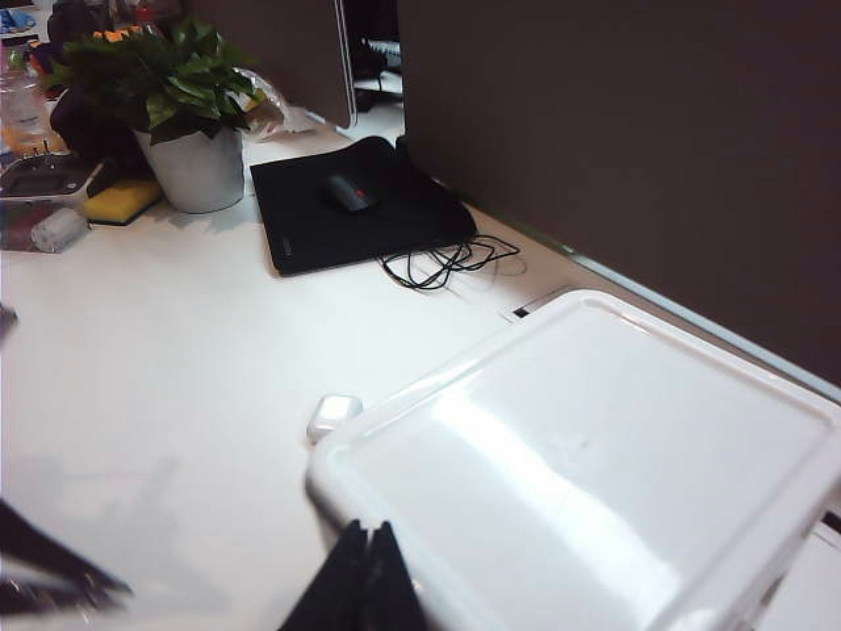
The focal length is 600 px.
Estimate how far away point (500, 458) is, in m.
0.215
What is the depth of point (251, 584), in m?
0.441
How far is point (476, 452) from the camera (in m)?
0.217
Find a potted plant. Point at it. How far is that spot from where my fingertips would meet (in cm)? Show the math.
Where the fingertips would meet: pixel (372, 546), depth ≈ 9.6 cm
Potted plant: pixel (174, 86), depth ≈ 78.1 cm
Ahead = object depth - fingertip depth = 78.1 - 9.6 = 68.5 cm
Right of the fingertips ≈ -32.1 cm
Down from the fingertips ≈ -33.3 cm
Distance = √(ahead² + right² + down²) = √(68.5² + (-32.1)² + (-33.3)²) = 82.7 cm
